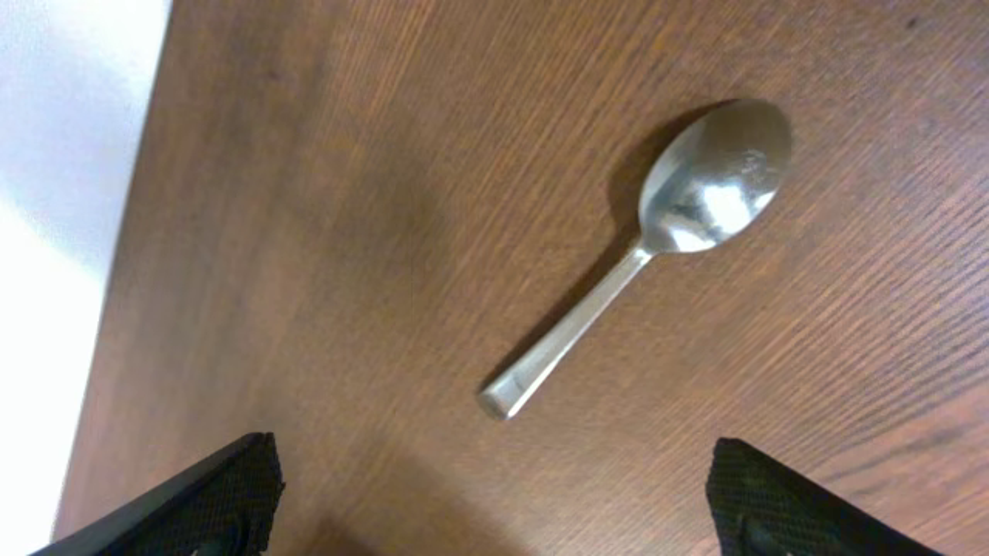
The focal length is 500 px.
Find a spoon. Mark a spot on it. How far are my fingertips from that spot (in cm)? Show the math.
Where the fingertips would meet: pixel (488, 460), depth ≈ 9.5 cm
Spoon: pixel (713, 183), depth ≈ 18.6 cm
Forward = object depth − fingertip depth = 18.6 − 9.5 = 9.1 cm
Right of the fingertips ≈ 8.3 cm
Down from the fingertips ≈ -7.0 cm
Distance = √(forward² + right² + down²) = √(9.1² + 8.3² + (-7.0)²) = 14.2 cm
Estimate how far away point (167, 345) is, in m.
0.356
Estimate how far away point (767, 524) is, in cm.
7.5
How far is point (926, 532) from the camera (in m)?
0.202
